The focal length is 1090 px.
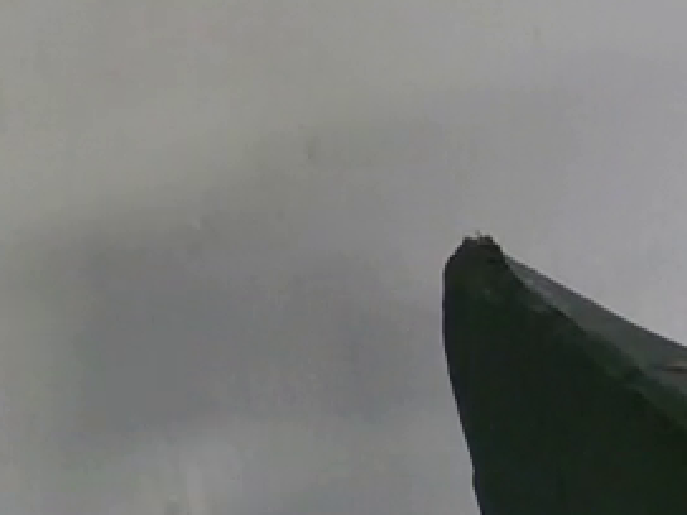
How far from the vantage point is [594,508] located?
11.0cm

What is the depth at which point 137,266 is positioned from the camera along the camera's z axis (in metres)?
0.244

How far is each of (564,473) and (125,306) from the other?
14.5 centimetres

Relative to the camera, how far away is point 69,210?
0.245 m

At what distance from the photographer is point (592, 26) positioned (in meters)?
0.248

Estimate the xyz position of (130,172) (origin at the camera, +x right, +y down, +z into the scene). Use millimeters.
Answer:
(-49, -19, 246)

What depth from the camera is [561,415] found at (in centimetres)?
11.7

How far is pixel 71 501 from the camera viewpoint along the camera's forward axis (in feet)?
0.785

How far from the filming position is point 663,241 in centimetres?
24.4

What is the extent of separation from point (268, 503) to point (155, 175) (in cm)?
7.5

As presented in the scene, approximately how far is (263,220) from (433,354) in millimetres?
46

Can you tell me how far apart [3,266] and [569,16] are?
0.454 feet

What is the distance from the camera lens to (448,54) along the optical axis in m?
0.248

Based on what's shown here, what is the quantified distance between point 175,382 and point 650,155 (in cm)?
11.2

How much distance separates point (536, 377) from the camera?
0.122m

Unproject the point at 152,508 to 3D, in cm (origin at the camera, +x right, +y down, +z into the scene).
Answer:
(-4.2, 5.4, 23.9)

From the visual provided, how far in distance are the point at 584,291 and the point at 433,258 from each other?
1.23 inches

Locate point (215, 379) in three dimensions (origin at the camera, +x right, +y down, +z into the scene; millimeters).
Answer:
(-29, 27, 242)

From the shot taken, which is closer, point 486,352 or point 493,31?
point 486,352

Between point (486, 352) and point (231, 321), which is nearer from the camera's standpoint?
point (486, 352)
